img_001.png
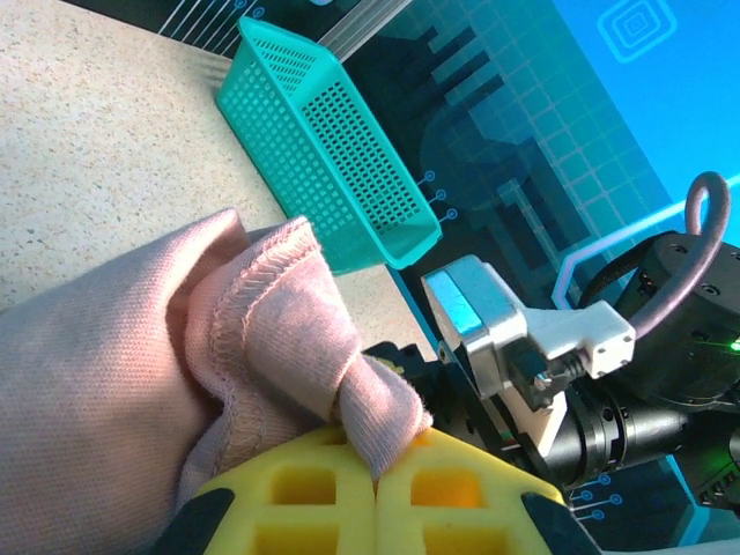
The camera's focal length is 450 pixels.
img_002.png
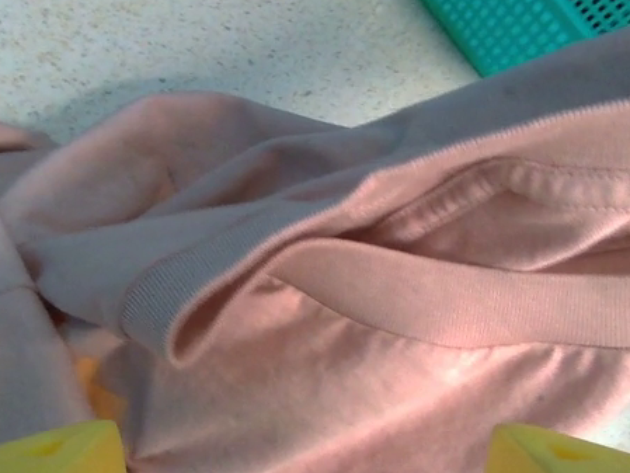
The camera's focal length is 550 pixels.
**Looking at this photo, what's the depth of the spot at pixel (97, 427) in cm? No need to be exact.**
8 centimeters

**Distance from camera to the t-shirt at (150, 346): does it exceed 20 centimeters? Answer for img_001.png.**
No

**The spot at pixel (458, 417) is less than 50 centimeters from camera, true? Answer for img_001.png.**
Yes

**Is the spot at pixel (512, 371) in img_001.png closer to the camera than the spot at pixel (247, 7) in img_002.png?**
Yes

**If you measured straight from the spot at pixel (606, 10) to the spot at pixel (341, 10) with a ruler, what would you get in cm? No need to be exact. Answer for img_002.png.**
33 centimeters

